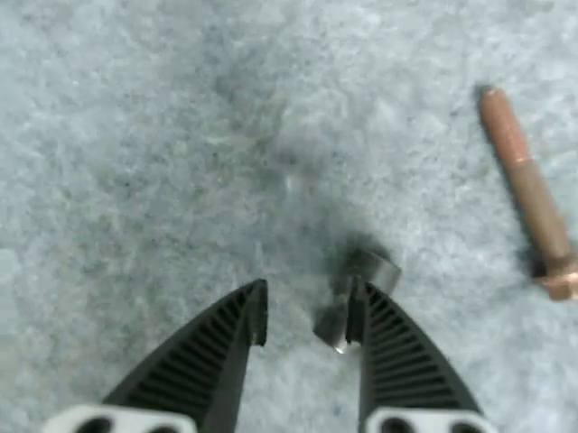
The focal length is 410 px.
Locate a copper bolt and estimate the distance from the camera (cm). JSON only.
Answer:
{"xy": [527, 194], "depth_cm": 13.5}

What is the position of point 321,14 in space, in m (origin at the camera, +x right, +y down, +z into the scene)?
(0.008, -0.077, 0.155)

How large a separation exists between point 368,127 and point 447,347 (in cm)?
8.2

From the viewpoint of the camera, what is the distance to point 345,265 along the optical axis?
0.477 ft

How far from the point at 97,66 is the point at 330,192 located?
10.8 centimetres

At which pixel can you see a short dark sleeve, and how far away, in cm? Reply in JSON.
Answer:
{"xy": [371, 270], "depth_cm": 13.6}

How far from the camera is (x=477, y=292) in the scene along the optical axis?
0.140 m

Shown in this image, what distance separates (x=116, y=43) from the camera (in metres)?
0.165

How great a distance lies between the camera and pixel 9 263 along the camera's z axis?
0.164 metres

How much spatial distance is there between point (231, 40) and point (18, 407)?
0.547ft

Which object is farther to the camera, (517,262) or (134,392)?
(517,262)

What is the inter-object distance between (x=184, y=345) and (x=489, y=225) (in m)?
0.106

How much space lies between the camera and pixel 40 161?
16.6 cm

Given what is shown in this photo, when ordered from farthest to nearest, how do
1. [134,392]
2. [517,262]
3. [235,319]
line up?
[517,262]
[235,319]
[134,392]

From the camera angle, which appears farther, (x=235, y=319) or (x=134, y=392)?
(x=235, y=319)

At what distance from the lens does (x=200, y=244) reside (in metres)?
0.153

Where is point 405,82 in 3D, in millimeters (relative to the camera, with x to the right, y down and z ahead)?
(38, -49, 149)

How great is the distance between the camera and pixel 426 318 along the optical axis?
0.464ft

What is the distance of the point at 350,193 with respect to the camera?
0.147 metres
